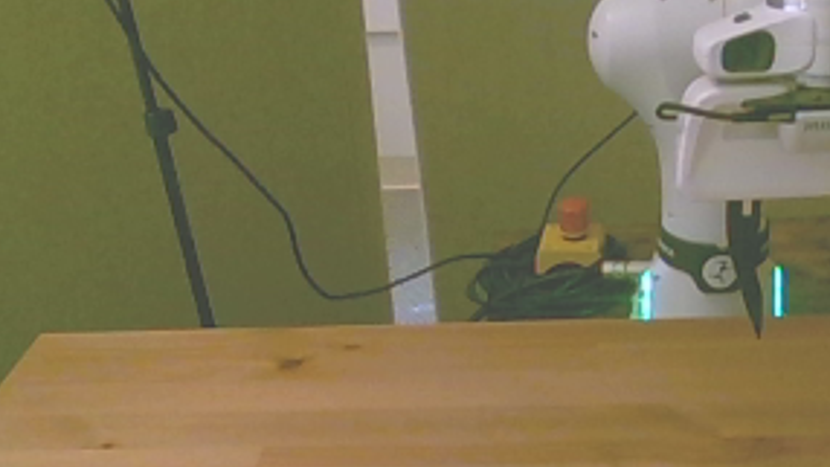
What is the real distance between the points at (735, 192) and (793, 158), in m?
0.04
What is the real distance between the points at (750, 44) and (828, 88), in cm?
5.5
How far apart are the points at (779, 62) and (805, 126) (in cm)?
5.1
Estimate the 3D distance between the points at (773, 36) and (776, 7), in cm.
2.2
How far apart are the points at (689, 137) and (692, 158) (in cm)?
1.3
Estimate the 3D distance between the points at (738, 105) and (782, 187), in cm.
6.0
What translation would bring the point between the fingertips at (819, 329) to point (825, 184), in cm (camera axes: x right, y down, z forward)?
-1.1, -8.7, -6.3
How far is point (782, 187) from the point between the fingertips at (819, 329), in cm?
11.2
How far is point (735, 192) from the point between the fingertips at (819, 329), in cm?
12.1
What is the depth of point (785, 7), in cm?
66.5
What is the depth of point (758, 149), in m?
0.71
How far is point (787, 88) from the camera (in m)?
0.69
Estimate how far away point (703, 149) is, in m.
0.71
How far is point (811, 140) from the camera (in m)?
0.71
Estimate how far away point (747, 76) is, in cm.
67.6
